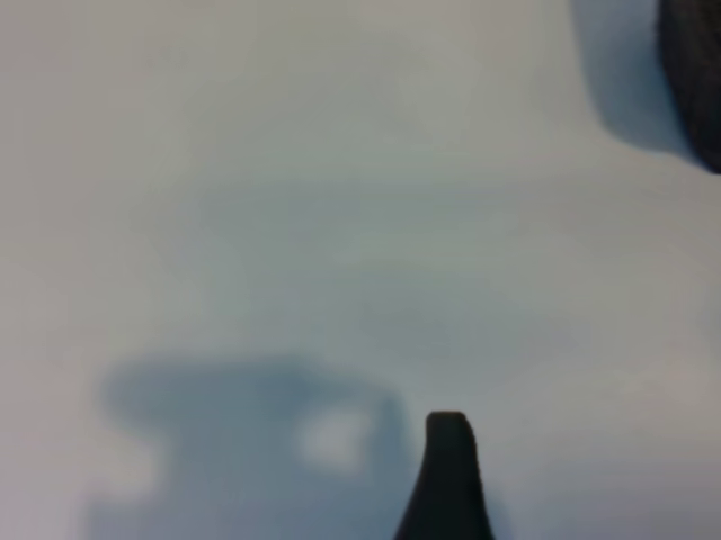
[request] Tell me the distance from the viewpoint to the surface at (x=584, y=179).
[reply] Approx. 15.6 inches.
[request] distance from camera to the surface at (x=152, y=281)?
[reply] Approx. 14.3 inches.
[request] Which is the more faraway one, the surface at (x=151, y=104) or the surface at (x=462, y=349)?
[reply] The surface at (x=151, y=104).
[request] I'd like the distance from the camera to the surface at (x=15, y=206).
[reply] Approx. 15.3 inches.
